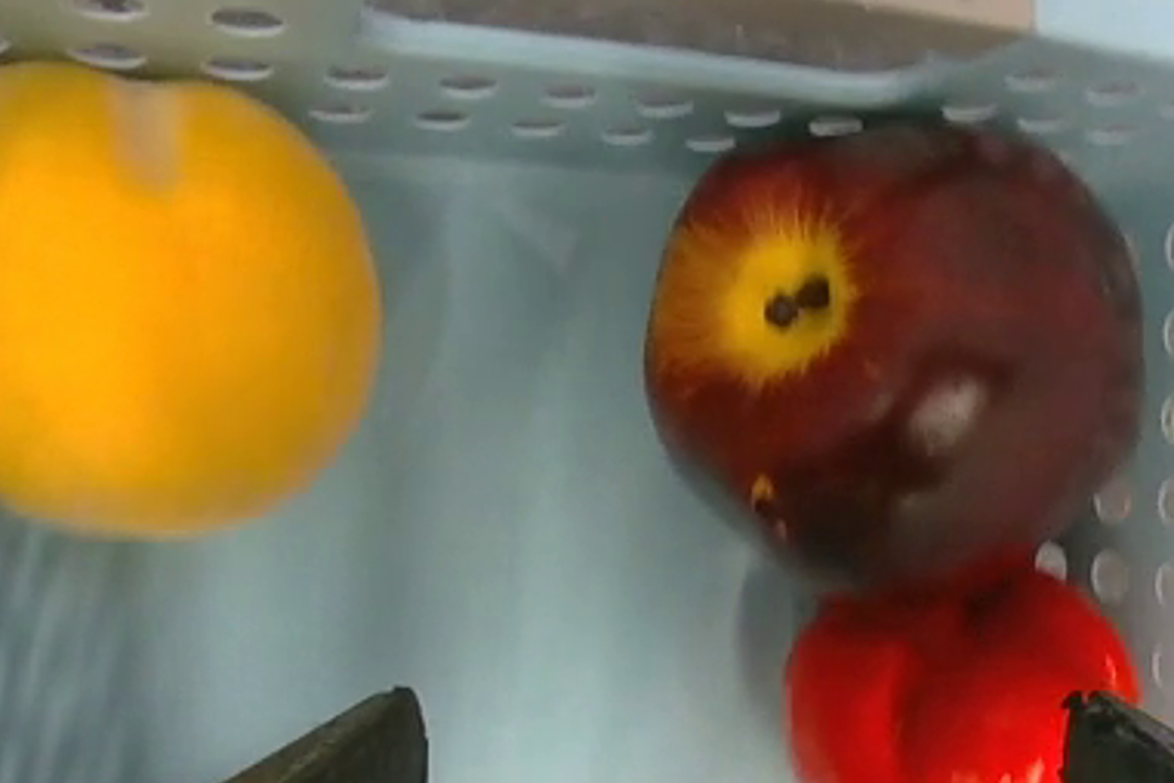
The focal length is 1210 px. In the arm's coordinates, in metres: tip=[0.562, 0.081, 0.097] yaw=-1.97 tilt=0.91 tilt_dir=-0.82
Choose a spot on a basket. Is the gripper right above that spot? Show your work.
Basket: at (694, 13)
Spot straight below the gripper: (544, 631)
Error right in the image ≈ -0.004 m
Error up in the image ≈ 0.084 m
Image right, in the arm's axes = (cos(yaw), sin(yaw)) = (cos(-1.97), sin(-1.97)) = (-0.389, -0.921)
Image up, in the arm's axes = (-sin(yaw), cos(yaw)) = (0.921, -0.389)
Move = error right × image right + error up × image up = -0.004 × (-0.389, -0.921) + 0.084 × (0.921, -0.389) = (0.079, -0.029) m
Target = tip + move = (0.562, 0.081) + (0.079, -0.029) = (0.641, 0.052) m
Length of the move = √(0.079² + (-0.029)²) = 0.084 m
Lined up (within 0.02 m)? 0.084 ≥ 0.02, so no
